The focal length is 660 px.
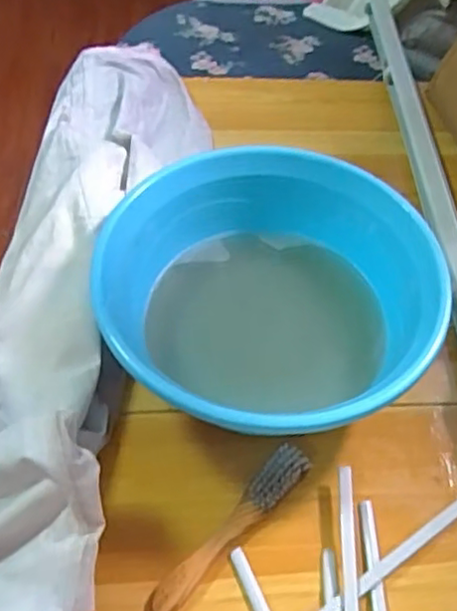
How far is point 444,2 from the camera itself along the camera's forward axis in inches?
45.87

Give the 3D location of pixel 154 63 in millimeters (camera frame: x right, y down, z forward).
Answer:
(-109, -358, 977)

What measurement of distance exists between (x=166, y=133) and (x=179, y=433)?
17.27 inches

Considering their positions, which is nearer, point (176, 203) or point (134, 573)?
point (134, 573)

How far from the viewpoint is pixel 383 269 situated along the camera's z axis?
2.487 feet

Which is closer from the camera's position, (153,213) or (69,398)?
(69,398)

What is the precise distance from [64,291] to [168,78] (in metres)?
0.43

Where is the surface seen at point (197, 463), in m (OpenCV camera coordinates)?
(-0.031, 0.159, 0.677)

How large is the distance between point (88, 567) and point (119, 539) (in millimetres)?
104

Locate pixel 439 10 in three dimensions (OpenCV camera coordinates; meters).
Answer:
(0.389, -0.544, 1.182)

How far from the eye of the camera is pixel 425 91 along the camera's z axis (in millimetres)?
1021

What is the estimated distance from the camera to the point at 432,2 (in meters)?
1.17

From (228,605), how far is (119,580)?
10.1 centimetres

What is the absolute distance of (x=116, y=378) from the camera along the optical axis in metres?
0.69

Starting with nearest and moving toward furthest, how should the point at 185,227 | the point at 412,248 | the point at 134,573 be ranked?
the point at 134,573, the point at 412,248, the point at 185,227

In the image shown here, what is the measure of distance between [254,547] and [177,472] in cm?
10.7

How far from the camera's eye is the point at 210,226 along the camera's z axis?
0.80 metres

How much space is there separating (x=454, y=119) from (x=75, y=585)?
0.76 metres

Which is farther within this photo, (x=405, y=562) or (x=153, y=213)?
(x=153, y=213)

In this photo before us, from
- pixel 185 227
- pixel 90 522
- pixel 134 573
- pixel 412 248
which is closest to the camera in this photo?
pixel 90 522

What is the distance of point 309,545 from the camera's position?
625 millimetres

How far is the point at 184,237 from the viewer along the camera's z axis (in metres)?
0.78

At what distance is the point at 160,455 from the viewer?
68.3 centimetres
